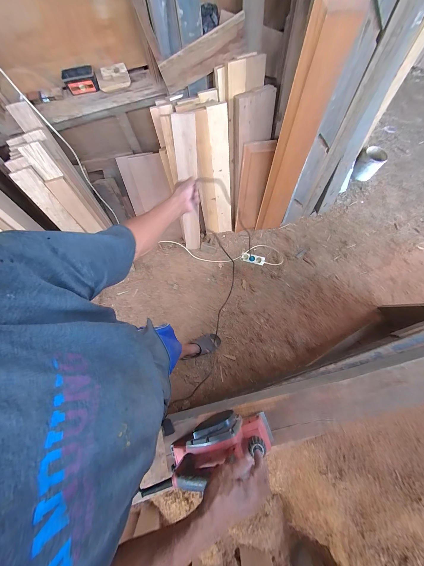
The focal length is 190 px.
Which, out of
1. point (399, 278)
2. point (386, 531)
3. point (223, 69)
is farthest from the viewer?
point (399, 278)

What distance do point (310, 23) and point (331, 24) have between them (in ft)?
0.227

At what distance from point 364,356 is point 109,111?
4.968 feet

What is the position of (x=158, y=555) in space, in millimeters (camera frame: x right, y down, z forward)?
(-79, 403, 284)

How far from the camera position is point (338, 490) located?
25.08 inches

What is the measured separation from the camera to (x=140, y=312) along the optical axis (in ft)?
4.418

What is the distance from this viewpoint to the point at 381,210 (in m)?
1.511

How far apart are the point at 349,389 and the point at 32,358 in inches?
27.75

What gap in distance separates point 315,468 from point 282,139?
4.721 ft

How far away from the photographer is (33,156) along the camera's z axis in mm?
811

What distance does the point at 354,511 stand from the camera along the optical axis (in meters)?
0.618

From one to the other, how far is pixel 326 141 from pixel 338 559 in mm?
1691

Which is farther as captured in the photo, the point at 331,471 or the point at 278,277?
the point at 278,277

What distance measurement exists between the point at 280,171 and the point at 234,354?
45.68 inches

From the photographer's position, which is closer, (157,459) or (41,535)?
(41,535)

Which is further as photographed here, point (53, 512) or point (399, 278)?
point (399, 278)

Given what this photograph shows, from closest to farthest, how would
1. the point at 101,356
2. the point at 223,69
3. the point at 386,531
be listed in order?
the point at 101,356 → the point at 386,531 → the point at 223,69

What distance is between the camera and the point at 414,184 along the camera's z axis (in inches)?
61.46

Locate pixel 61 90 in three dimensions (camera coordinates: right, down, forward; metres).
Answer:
(-0.678, -0.870, 0.867)

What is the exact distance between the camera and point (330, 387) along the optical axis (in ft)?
1.816

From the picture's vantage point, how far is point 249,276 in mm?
1378

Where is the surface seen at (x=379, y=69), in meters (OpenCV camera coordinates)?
(0.706, -0.901, 0.810)

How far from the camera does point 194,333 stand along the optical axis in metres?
1.322
